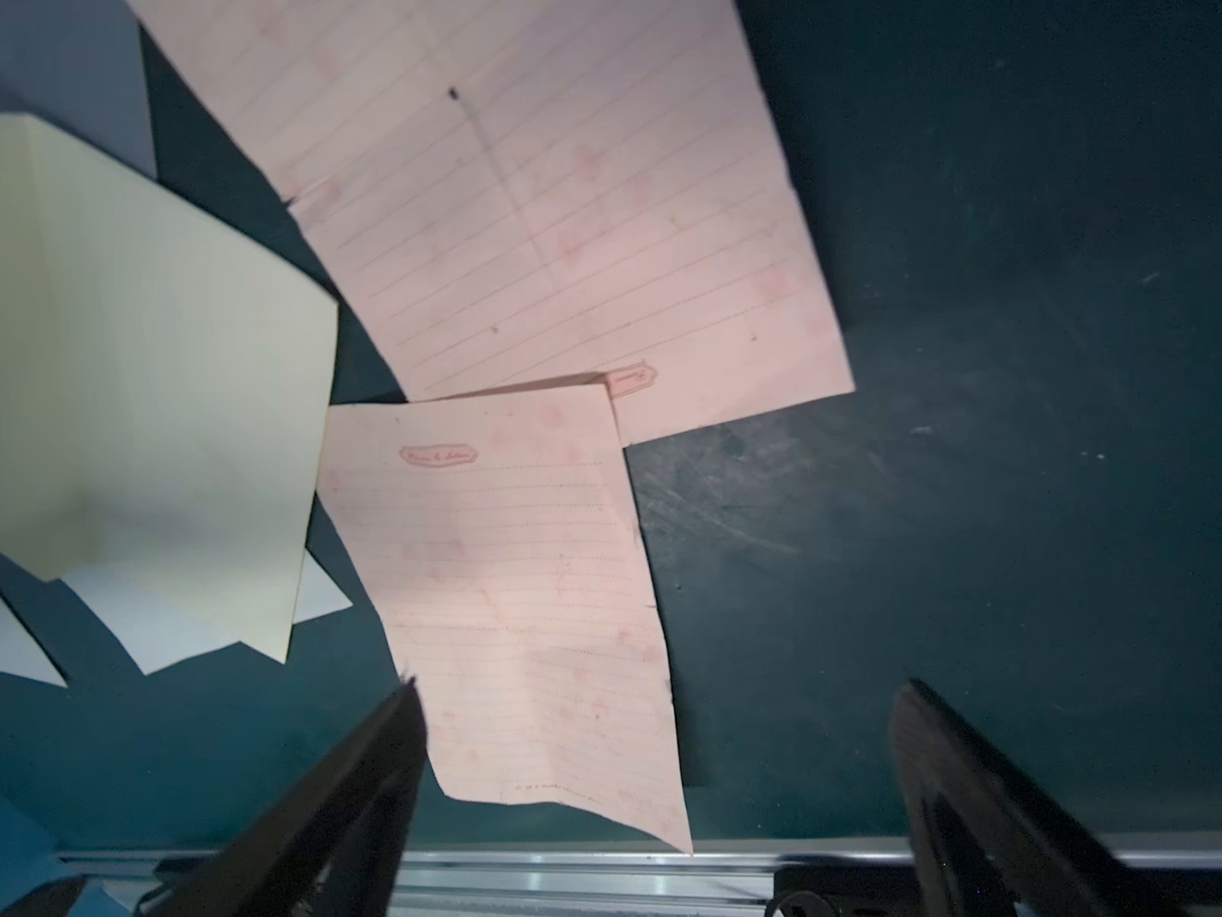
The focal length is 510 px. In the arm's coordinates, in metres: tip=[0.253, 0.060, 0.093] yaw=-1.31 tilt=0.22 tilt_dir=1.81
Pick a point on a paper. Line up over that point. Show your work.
Paper: at (476, 494)
Where the gripper would land: (709, 472)
Gap right in the picture ≈ -0.088 m
Gap up in the picture ≈ -0.021 m
Picture right, in the arm's axes = (cos(yaw), sin(yaw)) = (cos(-1.31), sin(-1.31)) = (0.258, -0.966)
Picture up, in the arm's axes = (-sin(yaw), cos(yaw)) = (0.966, 0.258)
Move = gap right · picture right + gap up · picture up = -0.088 · (0.258, -0.966) + (-0.021) · (0.966, 0.258) = (-0.043, 0.080) m
Target = tip + move = (0.253, 0.060) + (-0.043, 0.080) = (0.210, 0.140) m
Distance to move = √((-0.043)² + 0.080²) = 0.091 m
Lined up before moving (within 0.02 m)? 0.091 ≥ 0.02, so no
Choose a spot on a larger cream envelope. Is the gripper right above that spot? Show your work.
Larger cream envelope: at (124, 348)
Where the gripper would land: (709, 472)
Gap right in the picture ≈ -0.236 m
Gap up in the picture ≈ 0.023 m
Picture right, in the arm's axes = (cos(yaw), sin(yaw)) = (cos(-1.31), sin(-1.31)) = (0.258, -0.966)
Picture up, in the arm's axes = (-sin(yaw), cos(yaw)) = (0.966, 0.258)
Move = gap right · picture right + gap up · picture up = -0.236 · (0.258, -0.966) + 0.023 · (0.966, 0.258) = (-0.039, 0.234) m
Target = tip + move = (0.253, 0.060) + (-0.039, 0.234) = (0.214, 0.294) m
Distance to move = √((-0.039)² + 0.234²) = 0.237 m
Lined up (within 0.02 m)? 0.237 ≥ 0.02, so no
